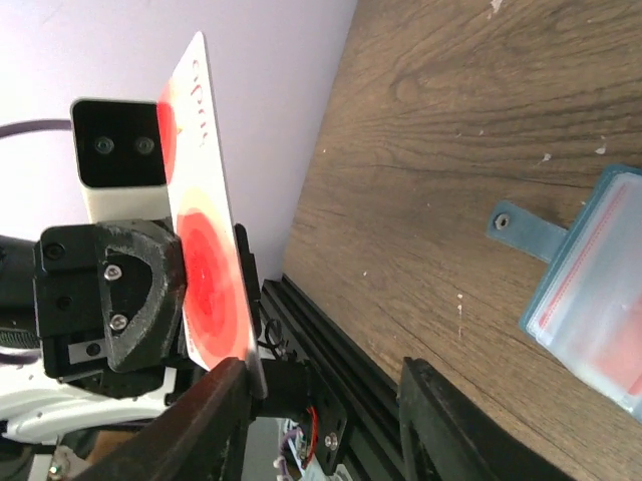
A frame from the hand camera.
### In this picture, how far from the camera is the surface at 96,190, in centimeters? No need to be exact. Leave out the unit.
19

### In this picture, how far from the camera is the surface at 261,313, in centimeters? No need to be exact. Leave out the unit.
68

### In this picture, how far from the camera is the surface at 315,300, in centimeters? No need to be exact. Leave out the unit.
51

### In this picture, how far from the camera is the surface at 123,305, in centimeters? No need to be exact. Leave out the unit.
17

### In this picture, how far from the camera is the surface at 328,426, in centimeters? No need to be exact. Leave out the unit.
39

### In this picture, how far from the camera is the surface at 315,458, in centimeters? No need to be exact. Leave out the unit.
41

